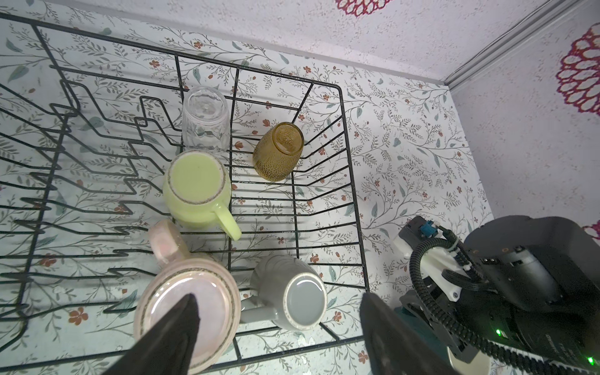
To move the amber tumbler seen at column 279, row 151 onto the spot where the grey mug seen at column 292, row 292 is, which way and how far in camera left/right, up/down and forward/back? 1.5 centimeters right, 15.0 centimeters down, 6.9 centimeters back
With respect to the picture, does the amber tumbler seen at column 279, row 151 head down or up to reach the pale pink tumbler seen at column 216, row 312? down
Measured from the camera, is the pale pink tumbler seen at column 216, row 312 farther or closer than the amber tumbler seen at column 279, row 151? closer
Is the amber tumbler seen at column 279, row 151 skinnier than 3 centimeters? no
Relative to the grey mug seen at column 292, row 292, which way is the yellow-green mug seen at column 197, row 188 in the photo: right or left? left
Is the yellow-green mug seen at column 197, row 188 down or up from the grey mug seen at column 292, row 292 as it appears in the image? up
